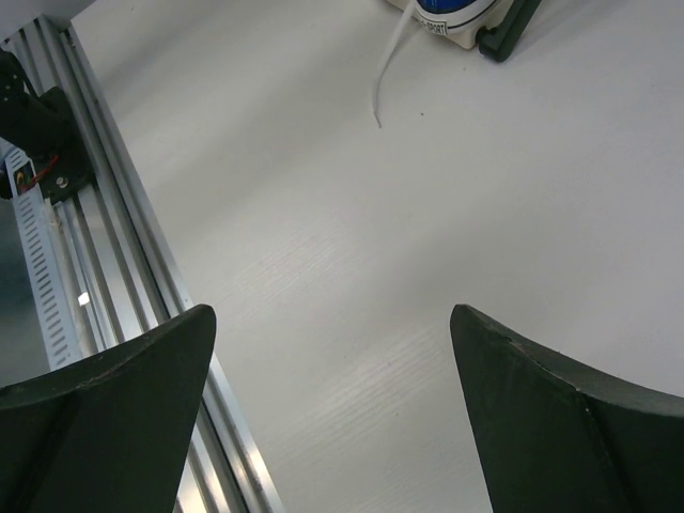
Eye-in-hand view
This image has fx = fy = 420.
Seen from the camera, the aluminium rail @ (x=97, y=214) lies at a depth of 0.491m.
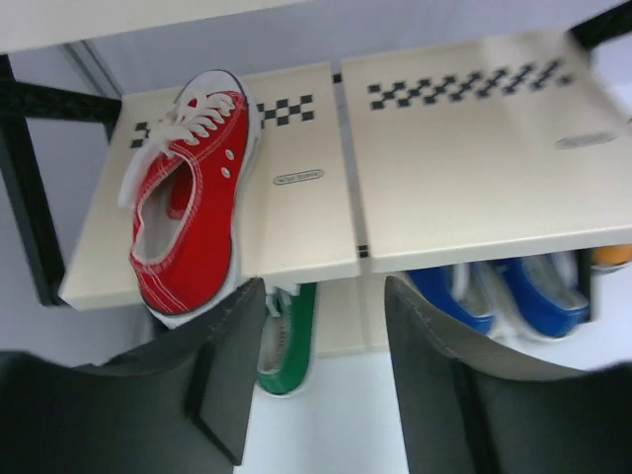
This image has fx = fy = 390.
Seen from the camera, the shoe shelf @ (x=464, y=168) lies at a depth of 0.308m.
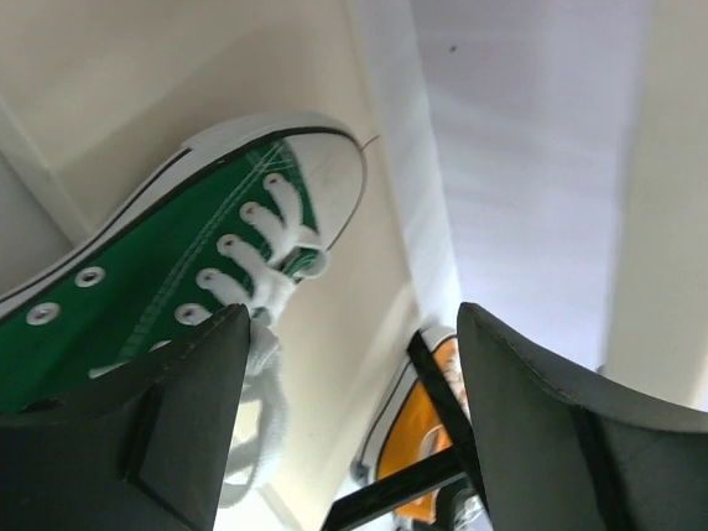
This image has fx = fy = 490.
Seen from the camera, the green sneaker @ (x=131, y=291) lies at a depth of 0.165m.
